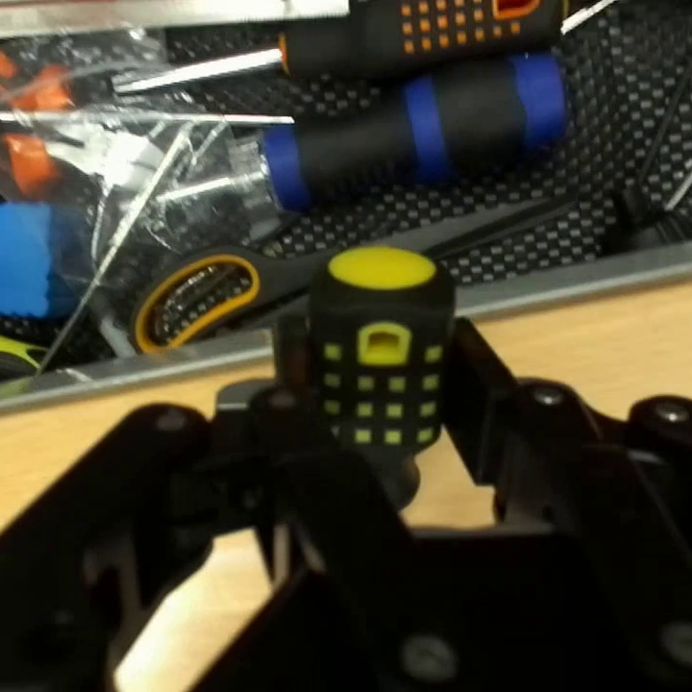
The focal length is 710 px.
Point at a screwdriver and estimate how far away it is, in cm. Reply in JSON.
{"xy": [477, 113], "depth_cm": 26.6}
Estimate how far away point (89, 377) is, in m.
0.246
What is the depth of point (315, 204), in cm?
30.7
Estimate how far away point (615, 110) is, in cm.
29.4
